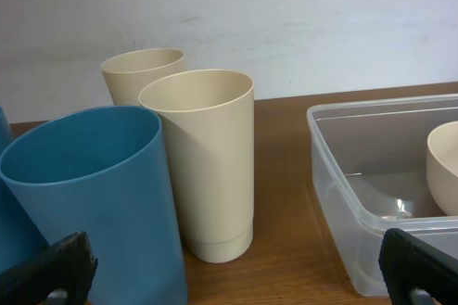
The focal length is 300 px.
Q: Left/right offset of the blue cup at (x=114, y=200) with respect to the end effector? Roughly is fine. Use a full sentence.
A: The horizontal offset in the image from the tool tip to the blue cup at (x=114, y=200) is 3 in left.
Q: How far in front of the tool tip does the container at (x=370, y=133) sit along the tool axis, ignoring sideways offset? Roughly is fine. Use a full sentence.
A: The forward distance from the fingertips along the approach axis to the container at (x=370, y=133) is 10 in.
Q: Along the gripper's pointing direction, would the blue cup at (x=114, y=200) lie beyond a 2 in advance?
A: yes
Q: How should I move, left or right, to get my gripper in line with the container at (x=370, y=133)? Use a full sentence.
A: Relative to the end effector, the container at (x=370, y=133) falls on the right.
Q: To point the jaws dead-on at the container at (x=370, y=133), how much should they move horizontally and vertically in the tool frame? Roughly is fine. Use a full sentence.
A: In the gripper's own frame, pointing the fingers straight at the container at (x=370, y=133) calls for a shift of 6 in right and 3 in down.
